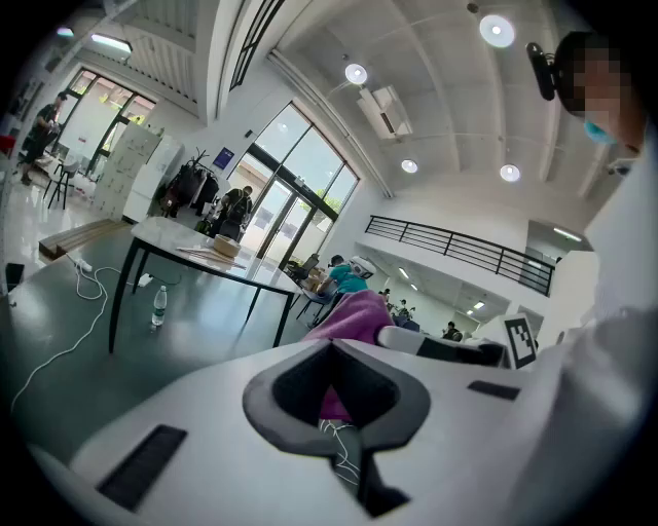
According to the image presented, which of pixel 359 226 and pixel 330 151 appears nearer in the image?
pixel 330 151

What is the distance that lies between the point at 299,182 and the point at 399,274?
18.267 feet

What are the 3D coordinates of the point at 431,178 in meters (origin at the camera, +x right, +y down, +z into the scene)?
(3.960, -3.273, 4.938)

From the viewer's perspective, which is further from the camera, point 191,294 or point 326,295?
point 326,295

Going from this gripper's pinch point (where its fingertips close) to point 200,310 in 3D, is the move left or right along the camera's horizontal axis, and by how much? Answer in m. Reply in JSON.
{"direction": "left", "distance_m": 1.455}

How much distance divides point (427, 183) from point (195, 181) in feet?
23.026

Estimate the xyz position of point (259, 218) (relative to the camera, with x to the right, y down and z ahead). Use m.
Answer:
(-1.940, -1.252, 4.076)

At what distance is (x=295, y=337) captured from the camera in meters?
2.012

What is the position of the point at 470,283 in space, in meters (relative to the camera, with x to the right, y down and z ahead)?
(3.750, 0.540, 3.266)

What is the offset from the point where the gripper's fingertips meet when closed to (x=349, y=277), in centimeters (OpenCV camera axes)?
(28.4, 16.5, 210.0)

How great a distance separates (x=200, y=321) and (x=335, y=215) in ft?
16.624

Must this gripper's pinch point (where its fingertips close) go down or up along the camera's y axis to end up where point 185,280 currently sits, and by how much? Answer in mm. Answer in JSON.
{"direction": "down", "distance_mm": 200}

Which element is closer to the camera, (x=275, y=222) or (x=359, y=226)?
(x=275, y=222)

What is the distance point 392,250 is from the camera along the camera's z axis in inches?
198.96

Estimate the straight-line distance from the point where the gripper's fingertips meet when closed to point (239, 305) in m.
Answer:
2.334

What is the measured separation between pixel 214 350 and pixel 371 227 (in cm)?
609.2

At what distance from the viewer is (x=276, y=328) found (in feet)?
6.513

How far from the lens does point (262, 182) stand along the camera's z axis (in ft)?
12.383

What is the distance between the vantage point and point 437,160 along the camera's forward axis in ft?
13.455

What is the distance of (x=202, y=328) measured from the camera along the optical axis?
1.226 metres

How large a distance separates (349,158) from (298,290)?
209.62 inches

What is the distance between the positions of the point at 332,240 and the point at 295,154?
9.940 feet

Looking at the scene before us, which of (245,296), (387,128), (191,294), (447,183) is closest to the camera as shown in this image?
(191,294)

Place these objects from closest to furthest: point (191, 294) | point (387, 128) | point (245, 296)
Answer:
point (191, 294) < point (245, 296) < point (387, 128)

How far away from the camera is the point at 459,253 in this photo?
3702 millimetres

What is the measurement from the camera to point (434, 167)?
14.572 feet

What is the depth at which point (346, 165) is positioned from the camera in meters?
5.147
